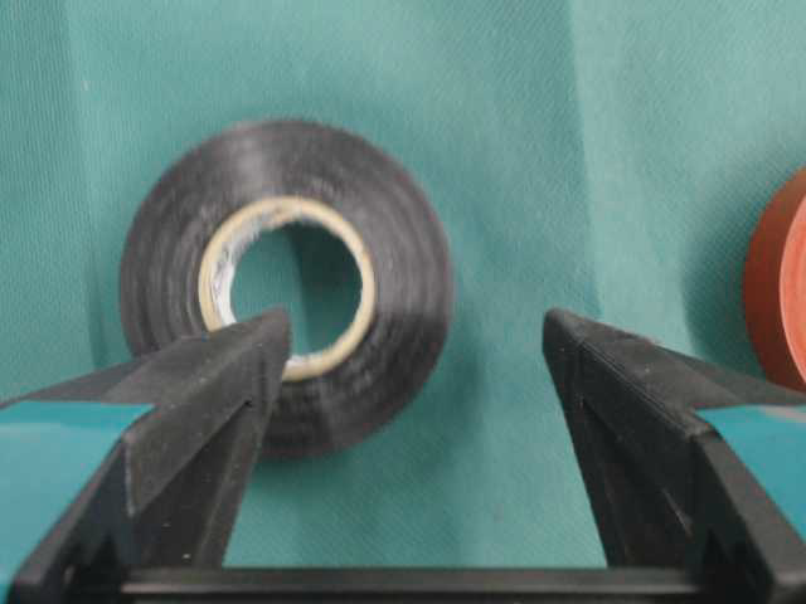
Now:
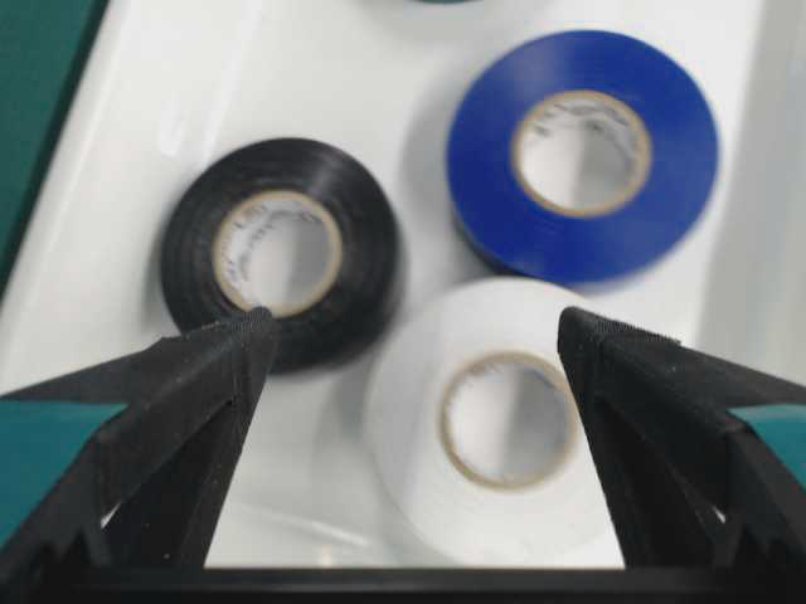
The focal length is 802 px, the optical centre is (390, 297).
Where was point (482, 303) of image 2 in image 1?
out of view
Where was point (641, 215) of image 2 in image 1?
out of view
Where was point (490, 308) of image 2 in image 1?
out of view
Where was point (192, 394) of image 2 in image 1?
on the gripper
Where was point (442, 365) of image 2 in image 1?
out of view
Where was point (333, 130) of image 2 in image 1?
out of view
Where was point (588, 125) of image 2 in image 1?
out of view
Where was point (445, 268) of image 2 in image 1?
out of view
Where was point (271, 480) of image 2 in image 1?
out of view
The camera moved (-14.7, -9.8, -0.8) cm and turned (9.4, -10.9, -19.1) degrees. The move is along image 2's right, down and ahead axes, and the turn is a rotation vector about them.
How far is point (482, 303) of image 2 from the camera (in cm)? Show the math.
In image 1: out of view, so can't triangulate
Depth by eye ≈ 21.3 cm
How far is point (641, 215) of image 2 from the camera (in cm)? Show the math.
In image 1: out of view, so can't triangulate
Depth by eye ≈ 21.3 cm
